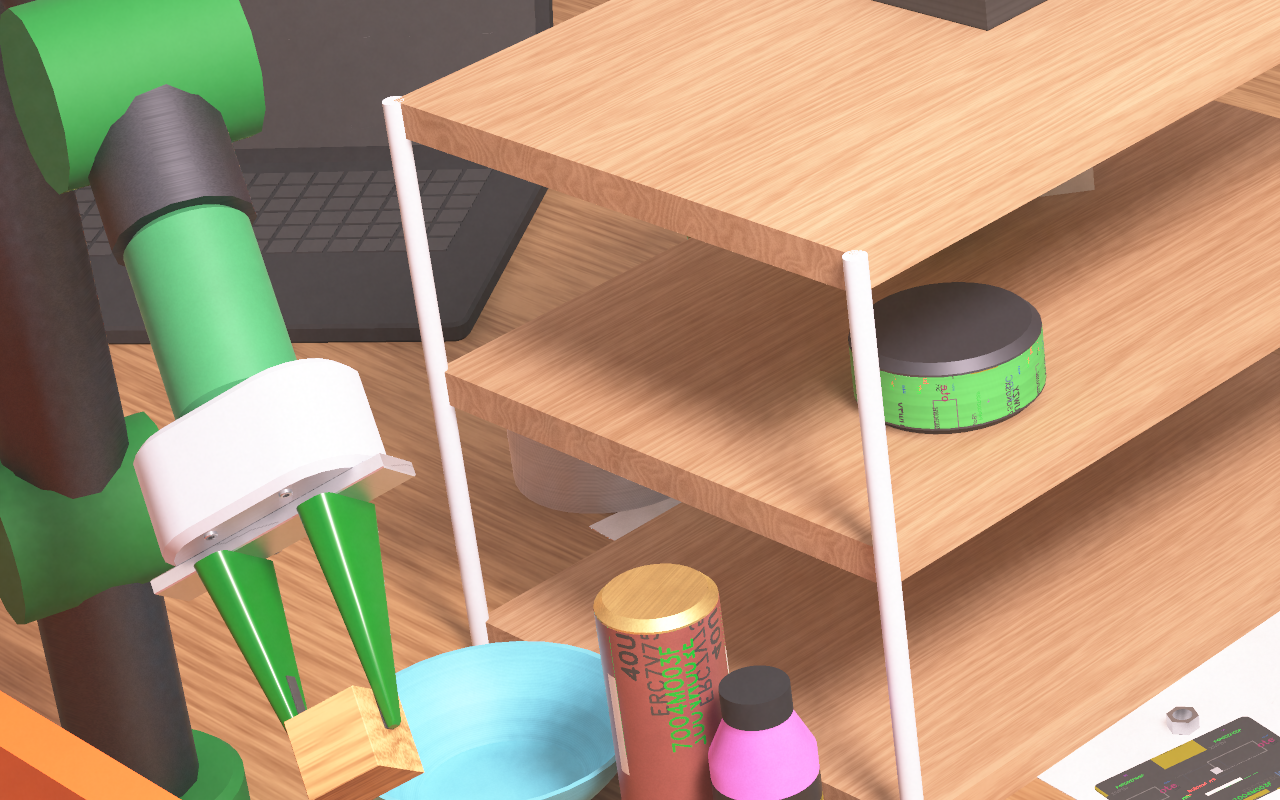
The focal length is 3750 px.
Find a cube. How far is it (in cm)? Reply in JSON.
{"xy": [351, 748], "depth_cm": 129.5}
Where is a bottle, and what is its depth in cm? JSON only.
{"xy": [762, 741], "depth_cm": 154.5}
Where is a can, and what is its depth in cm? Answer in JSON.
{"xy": [956, 357], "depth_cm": 160.8}
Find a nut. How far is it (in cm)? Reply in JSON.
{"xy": [1182, 720], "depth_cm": 166.7}
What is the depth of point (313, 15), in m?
2.309
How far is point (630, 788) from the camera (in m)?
1.599
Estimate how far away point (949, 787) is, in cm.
162.5
